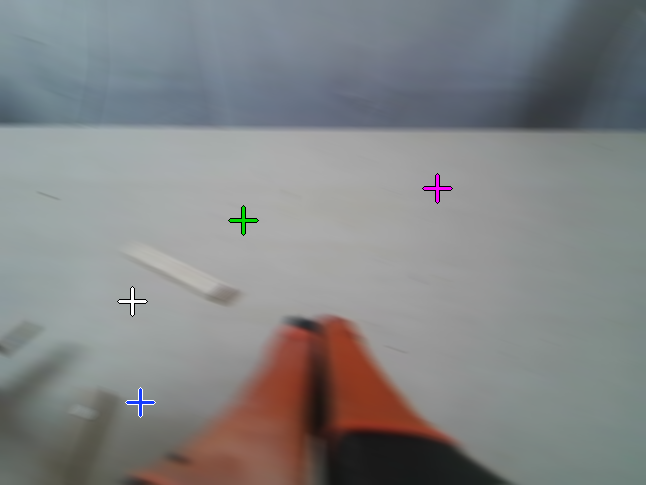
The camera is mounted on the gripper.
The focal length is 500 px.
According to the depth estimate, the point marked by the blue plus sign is 32.0 cm from the camera.
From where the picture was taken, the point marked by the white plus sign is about 39.9 cm away.
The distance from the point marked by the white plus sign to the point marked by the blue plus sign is 10.1 cm.
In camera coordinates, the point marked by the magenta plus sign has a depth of 53.7 cm.
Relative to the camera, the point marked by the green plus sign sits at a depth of 49.5 cm.
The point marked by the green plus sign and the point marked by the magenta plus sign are 21.0 cm apart.
